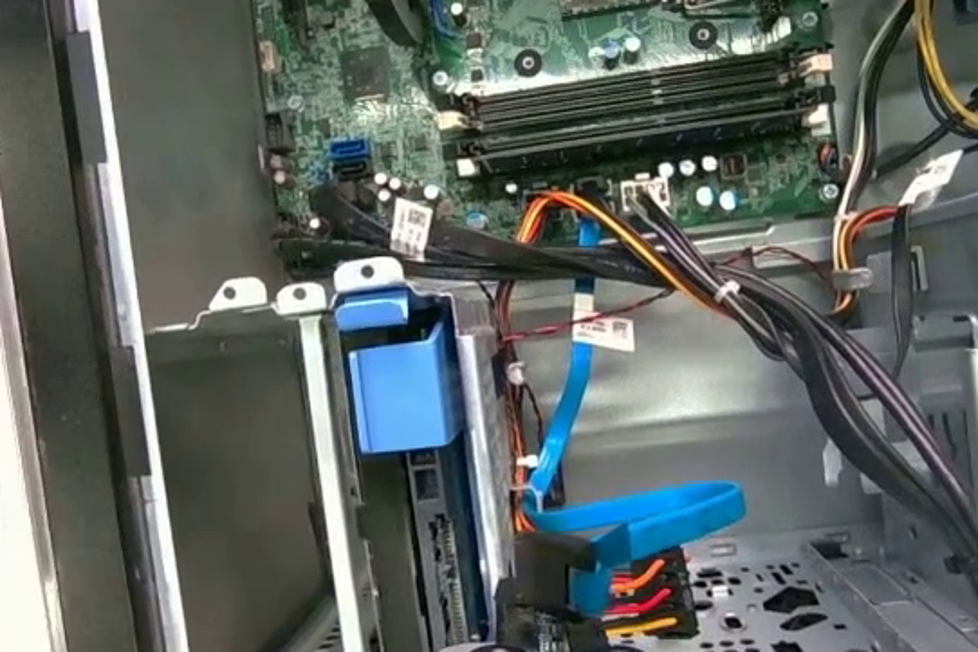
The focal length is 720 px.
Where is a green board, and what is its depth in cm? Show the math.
Pixel: (347, 83)
Opposite edges: (262, 73), (752, 54)
Apparent span = sqrt((752 - 262)**2 + (73 - 54)**2) = 490 px
True span ~ 21.4 cm
Depth = focal length * true span / apparent span = 720 * 21.4 / 490 = 31.4 cm
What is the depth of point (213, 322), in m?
0.188
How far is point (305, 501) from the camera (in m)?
0.318
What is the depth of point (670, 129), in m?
0.283
